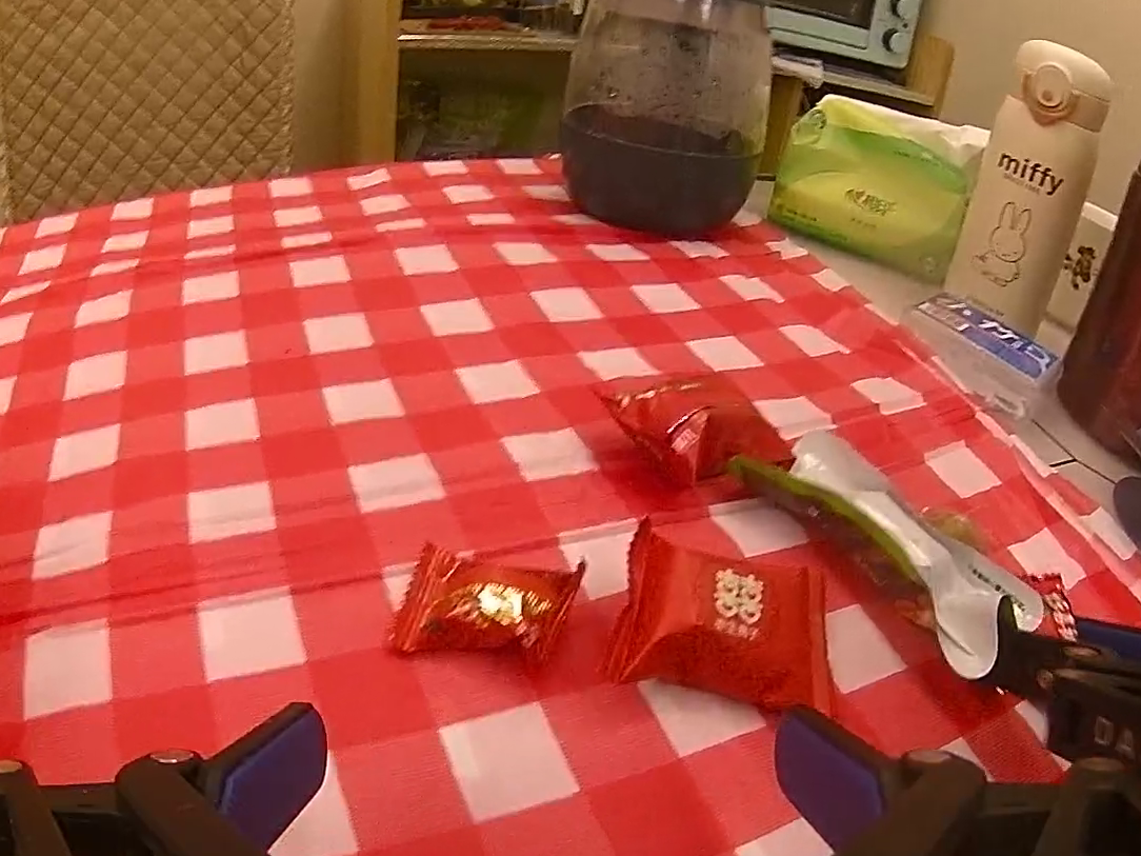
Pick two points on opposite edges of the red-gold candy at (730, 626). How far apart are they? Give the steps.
Real size ≈ 3.6 cm
Endpoints: (717, 693), (744, 560)
Size in the image = sqrt((744 - 717)^2 + (693 - 560)^2) = 136 px
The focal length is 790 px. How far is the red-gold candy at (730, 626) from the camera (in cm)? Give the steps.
Distance = focal length * real size / size in the image = 790 * 3.6 / 136 = 20.9 cm
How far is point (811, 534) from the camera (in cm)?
25.7
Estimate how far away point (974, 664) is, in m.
0.200
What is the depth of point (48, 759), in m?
0.164
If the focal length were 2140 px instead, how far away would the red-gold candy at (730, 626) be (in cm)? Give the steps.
Distance = focal length * real size / size in the image = 2140 * 3.6 / 136 = 56.6 cm
